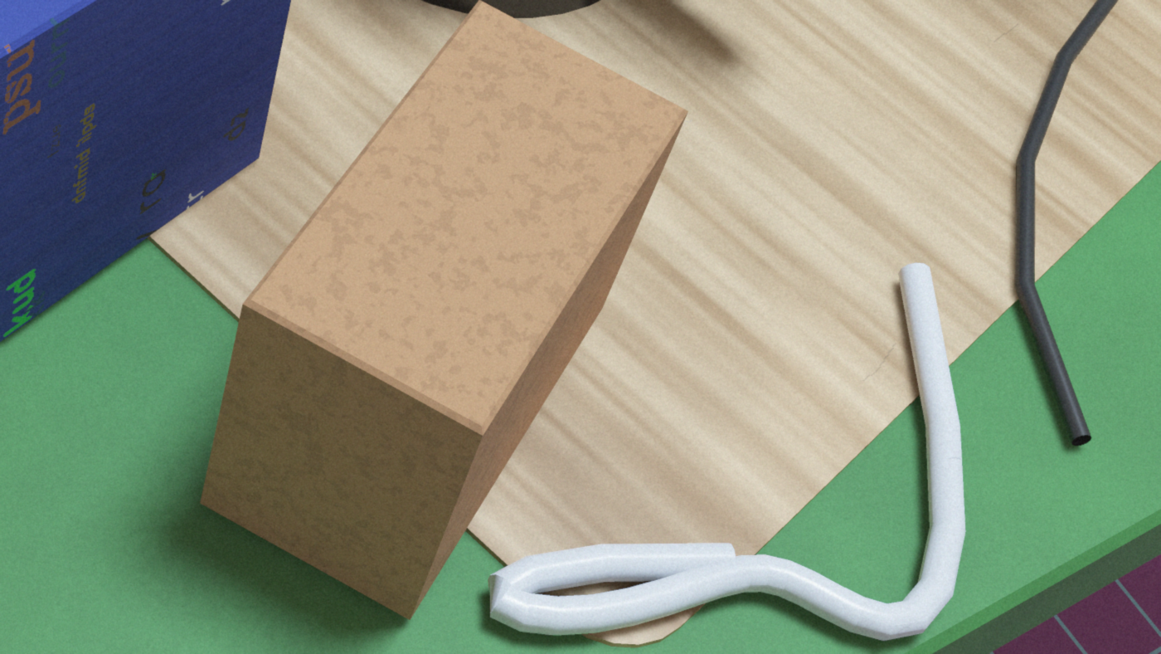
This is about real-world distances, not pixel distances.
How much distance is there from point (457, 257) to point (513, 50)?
4.5 centimetres

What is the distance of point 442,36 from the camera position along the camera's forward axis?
424 millimetres

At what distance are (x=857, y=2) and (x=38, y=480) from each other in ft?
0.691

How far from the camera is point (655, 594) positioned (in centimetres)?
35.2

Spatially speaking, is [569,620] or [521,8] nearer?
[569,620]

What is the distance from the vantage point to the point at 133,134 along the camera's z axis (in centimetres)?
34.6

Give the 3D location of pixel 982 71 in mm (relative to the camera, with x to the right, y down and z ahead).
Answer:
(86, -55, 458)

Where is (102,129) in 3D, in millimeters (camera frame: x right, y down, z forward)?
(-75, -31, 336)

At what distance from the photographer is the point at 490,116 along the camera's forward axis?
0.336 metres

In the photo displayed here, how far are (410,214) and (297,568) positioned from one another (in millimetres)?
65

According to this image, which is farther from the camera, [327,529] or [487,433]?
[327,529]

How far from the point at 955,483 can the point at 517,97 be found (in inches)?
4.29

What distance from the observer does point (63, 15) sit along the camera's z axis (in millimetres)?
304

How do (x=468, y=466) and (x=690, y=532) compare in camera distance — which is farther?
(x=690, y=532)

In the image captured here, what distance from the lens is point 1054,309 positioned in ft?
1.390

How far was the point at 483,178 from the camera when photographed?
0.329 m

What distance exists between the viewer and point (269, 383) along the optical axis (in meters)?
0.315
